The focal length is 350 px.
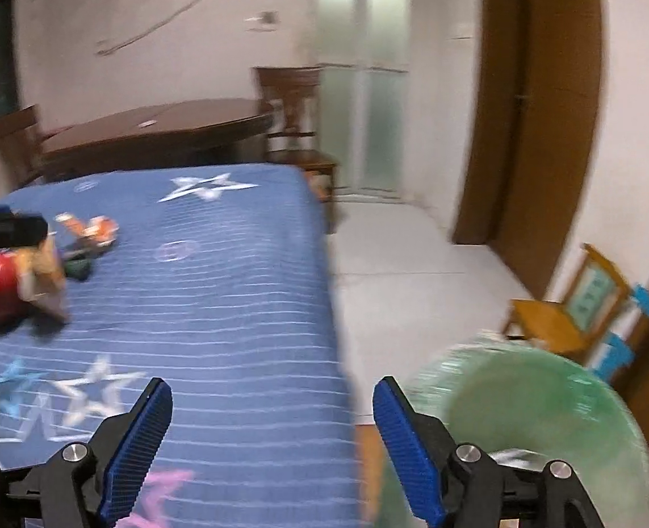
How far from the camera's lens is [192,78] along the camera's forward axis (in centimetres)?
193.1

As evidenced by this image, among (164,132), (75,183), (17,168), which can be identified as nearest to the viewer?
(75,183)

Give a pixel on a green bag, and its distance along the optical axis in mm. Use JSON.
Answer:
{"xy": [540, 408], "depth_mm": 274}

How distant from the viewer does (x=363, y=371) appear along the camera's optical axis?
1200 millimetres

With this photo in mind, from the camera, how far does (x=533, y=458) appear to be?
0.904 feet

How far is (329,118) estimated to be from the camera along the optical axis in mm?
2318

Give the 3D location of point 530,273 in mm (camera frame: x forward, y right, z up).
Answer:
(1745, 1186, -29)

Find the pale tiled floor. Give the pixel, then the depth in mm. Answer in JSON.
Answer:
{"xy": [409, 267], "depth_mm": 1835}

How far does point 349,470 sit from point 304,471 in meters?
0.027

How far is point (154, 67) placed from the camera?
6.041ft

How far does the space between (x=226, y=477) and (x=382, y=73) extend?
2.546 meters

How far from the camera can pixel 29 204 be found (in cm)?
51.6

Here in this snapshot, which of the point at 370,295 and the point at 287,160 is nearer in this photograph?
the point at 370,295

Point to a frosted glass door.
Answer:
[359, 56]

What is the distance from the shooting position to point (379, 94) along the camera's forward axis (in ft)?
7.464

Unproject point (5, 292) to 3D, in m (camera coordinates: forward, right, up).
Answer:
(0.238, -0.314, -0.022)

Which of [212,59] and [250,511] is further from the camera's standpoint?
[212,59]

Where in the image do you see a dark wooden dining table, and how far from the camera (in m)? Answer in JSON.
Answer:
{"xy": [159, 128], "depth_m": 1.076}

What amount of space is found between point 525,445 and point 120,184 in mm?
751

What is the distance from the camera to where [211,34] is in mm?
1806

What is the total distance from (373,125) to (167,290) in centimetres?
238.2
